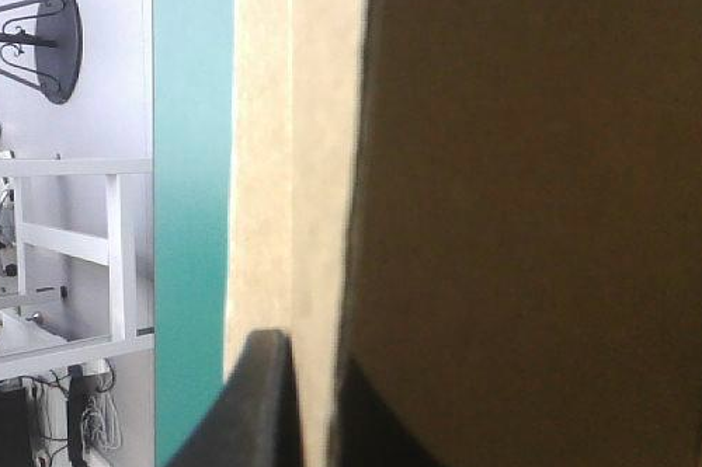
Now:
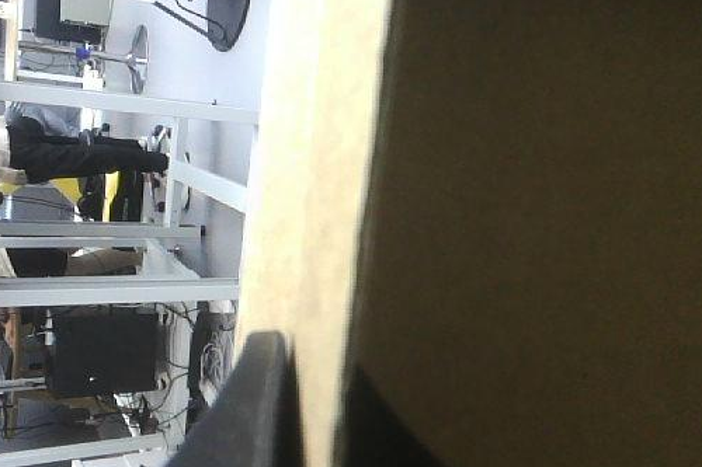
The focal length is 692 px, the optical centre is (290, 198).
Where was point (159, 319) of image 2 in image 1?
[28, 393]
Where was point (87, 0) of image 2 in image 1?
out of view
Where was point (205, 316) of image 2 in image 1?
[79, 381]
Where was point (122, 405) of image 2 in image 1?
out of view
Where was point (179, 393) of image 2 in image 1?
out of view
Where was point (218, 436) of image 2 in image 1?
on the gripper
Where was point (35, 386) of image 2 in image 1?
out of view
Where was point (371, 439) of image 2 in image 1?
on the gripper
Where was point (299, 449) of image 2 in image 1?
on the gripper
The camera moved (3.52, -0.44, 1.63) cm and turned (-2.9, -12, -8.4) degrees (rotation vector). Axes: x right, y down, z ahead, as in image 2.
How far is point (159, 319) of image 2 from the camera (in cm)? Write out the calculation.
In image 1: (28, 393)
Lens distortion: small
With the camera's turn undone = (28, 393) rotated by (2.9, 12, 8.4) degrees = (164, 319)
Disparity in x = 164 - 159 = 5 px, too small to triangulate
Depth by eye ~ 387.5 cm
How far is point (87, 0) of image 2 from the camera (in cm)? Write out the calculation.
In image 1: out of view, so can't triangulate
Depth by eye ~ 492.0 cm
